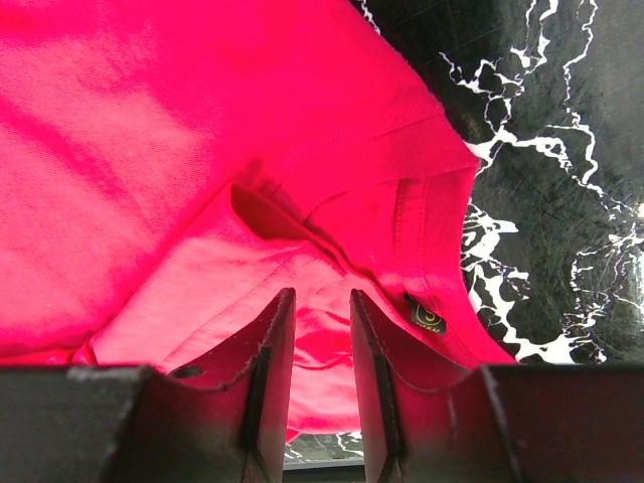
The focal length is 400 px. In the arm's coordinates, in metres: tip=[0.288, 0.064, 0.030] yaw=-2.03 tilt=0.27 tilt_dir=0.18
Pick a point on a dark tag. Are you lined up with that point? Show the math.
Dark tag: at (424, 317)
Going straight down, the gripper lands at: (328, 268)
Offset right in the picture ~ 0.041 m
Offset up in the picture ~ -0.023 m
Picture right, in the arm's axes = (cos(yaw), sin(yaw)) = (cos(-2.03), sin(-2.03)) = (-0.443, -0.896)
Picture up, in the arm's axes = (-sin(yaw), cos(yaw)) = (0.896, -0.443)
Move = offset right * picture right + offset up * picture up = 0.041 * (-0.443, -0.896) + (-0.023) * (0.896, -0.443) = (-0.039, -0.027) m
New position = tip + move = (0.288, 0.064) + (-0.039, -0.027) = (0.249, 0.037) m
Length of the move = sqrt((-0.039)**2 + (-0.027)**2) = 0.047 m
Lined up (within 0.02 m)? 0.047 >= 0.02, so no
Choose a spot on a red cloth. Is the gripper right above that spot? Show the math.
Red cloth: at (208, 155)
Going straight down, the gripper lands at: (328, 268)
Offset right in the picture ~ -0.044 m
Offset up in the picture ~ 0.045 m
Picture right, in the arm's axes = (cos(yaw), sin(yaw)) = (cos(-2.03), sin(-2.03)) = (-0.443, -0.896)
Picture up, in the arm's axes = (-sin(yaw), cos(yaw)) = (0.896, -0.443)
Move = offset right * picture right + offset up * picture up = -0.044 * (-0.443, -0.896) + 0.045 * (0.896, -0.443) = (0.060, 0.019) m
New position = tip + move = (0.288, 0.064) + (0.060, 0.019) = (0.348, 0.083) m
Length of the move = sqrt(0.060**2 + 0.019**2) = 0.063 m
Lined up (within 0.02 m)? 0.063 >= 0.02, so no
